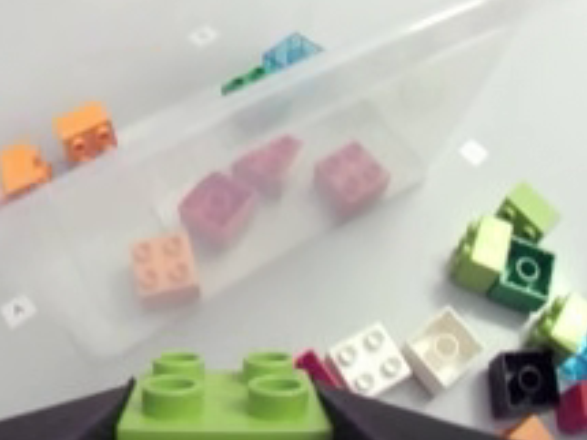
- What's the depth to the spot at pixel (x=263, y=321)? Roughly is fine. Say it as you would aloud.
- three hundred twenty-five millimetres
- Find the distance between the spot at pixel (x=121, y=340) and the camera. Roughly is fine. Say it as you would aloud.
- two hundred ninety-six millimetres
- Give the depth of the spot at pixel (x=23, y=129) relative to the camera. Roughly is fine. Say it as you would aloud.
- three hundred thirty-one millimetres
- please estimate depth for the spot at pixel (x=353, y=337)
Roughly is fine. Say it as you would aloud.
- three hundred two millimetres
